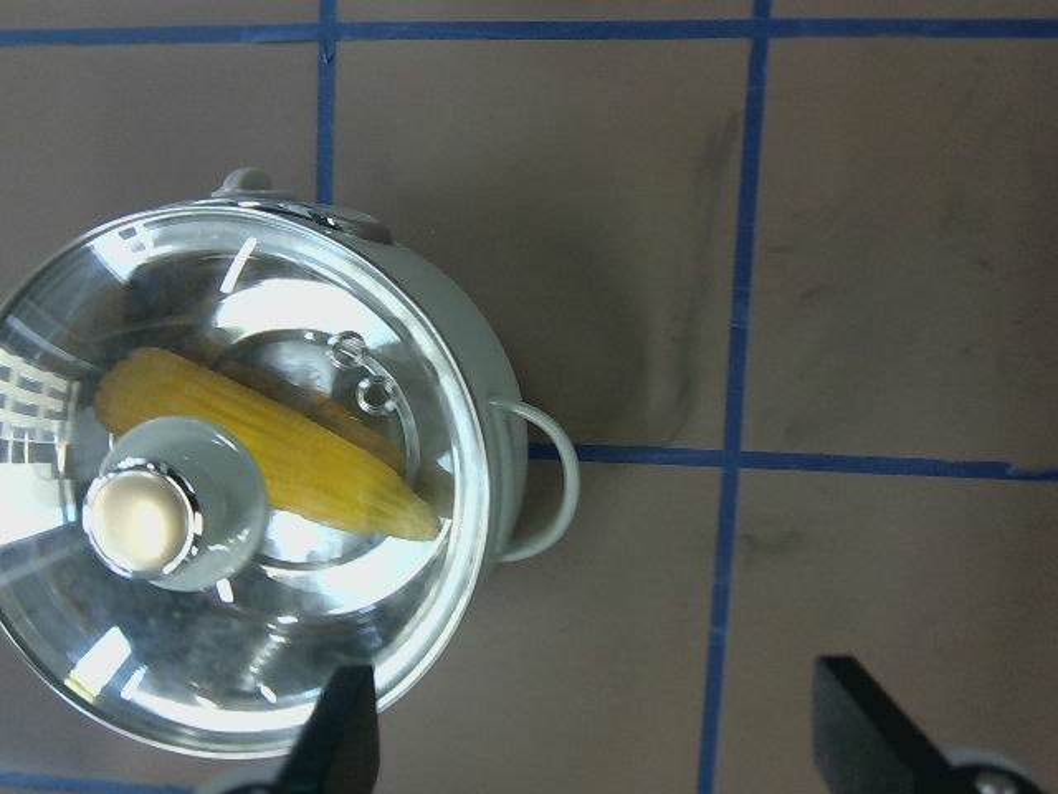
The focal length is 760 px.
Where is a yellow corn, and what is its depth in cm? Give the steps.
Pixel: (321, 478)
Edge pixels: (106, 376), (437, 527)
Size in pixels = √((437 - 106)² + (527 - 376)²) = 364 px
Actual size ≈ 17.9 cm
Depth = focal length · actual size / size in pixels = 760 · 17.9 / 364 = 37.4 cm
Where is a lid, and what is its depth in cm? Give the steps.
Pixel: (192, 627)
Edge pixels: (244, 202), (244, 756)
Size in pixels = 756 - 202 = 554 px
Actual size ≈ 24.3 cm
Depth = focal length · actual size / size in pixels = 760 · 24.3 / 554 = 33.3 cm
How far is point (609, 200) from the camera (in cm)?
43.2
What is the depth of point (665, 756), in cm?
46.3
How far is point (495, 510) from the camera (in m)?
0.33
